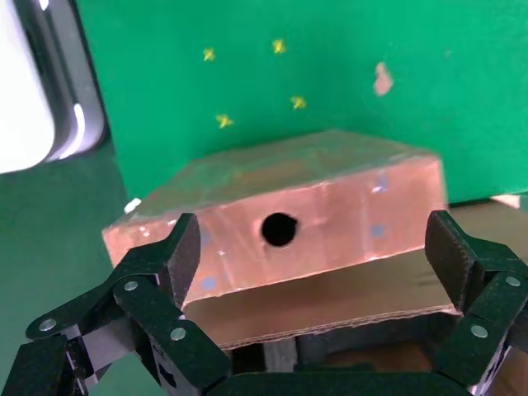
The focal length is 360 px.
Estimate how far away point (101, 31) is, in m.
0.366
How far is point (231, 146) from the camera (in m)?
0.403
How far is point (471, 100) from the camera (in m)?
0.394
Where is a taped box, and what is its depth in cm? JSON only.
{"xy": [311, 204], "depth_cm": 18.2}
